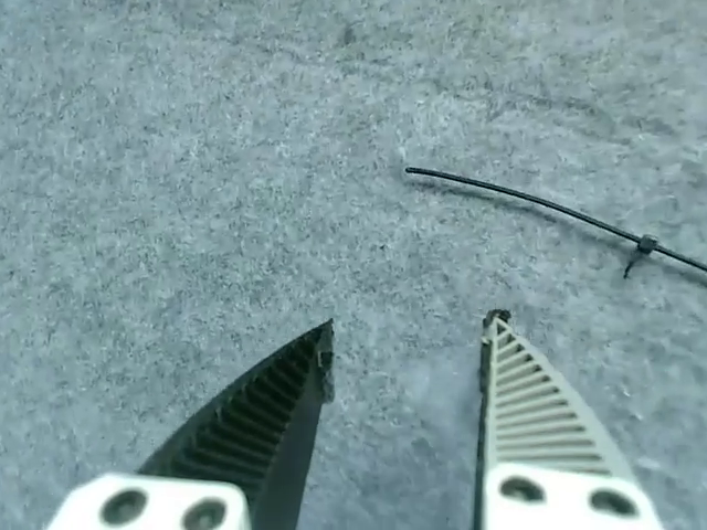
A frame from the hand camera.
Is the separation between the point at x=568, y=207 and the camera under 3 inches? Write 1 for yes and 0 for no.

0

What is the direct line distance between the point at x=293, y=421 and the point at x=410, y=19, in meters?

The distance is about 0.155 meters.

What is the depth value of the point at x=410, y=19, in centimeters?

Close to 18.8 centimeters.

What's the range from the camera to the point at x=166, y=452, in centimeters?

About 8.6 centimeters from the camera.

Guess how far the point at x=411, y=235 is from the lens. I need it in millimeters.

The camera is 169 millimeters from the point at x=411, y=235.

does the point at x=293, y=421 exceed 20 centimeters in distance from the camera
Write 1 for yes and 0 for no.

0

